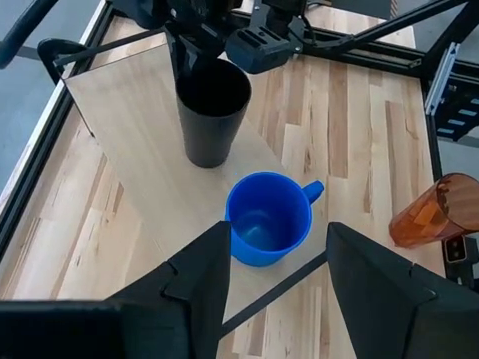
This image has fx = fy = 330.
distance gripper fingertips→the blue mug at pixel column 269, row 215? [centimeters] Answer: 28.5
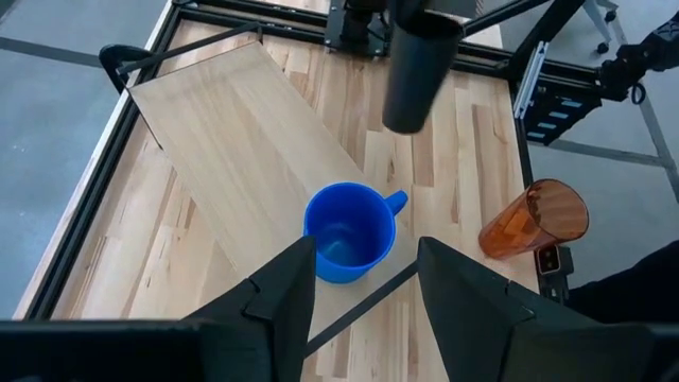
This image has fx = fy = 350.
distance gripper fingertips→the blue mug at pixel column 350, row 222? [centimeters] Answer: 27.9
